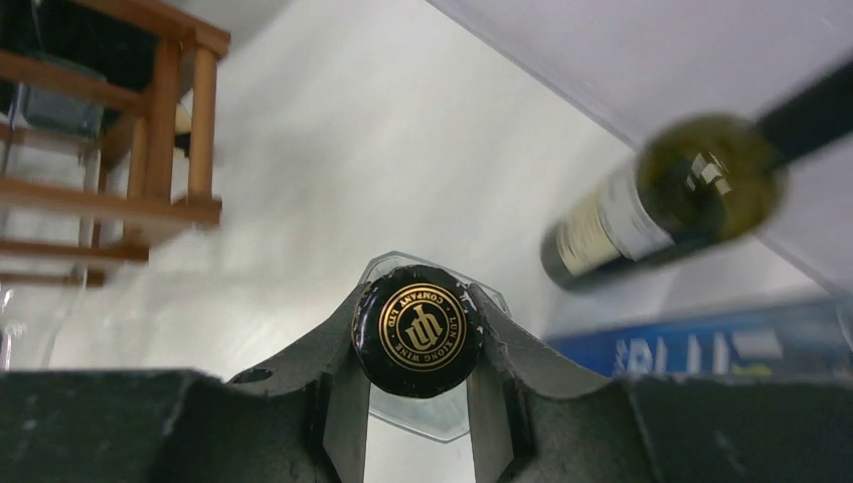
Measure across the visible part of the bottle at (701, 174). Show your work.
Real span ≈ 6.8 cm
Edges: (682, 121), (726, 241)
Apparent span = sqrt((726 - 682)^2 + (241 - 121)^2) = 128 px
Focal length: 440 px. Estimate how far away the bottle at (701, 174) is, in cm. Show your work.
Distance from the camera = focal length * real span / apparent span = 440 * 6.8 / 128 = 23.4 cm
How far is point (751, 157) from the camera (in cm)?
19.8
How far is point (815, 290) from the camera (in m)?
0.42
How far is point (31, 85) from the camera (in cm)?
29.4
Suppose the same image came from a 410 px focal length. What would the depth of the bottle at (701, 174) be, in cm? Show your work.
Distance from the camera = focal length * real span / apparent span = 410 * 6.8 / 128 = 21.8 cm
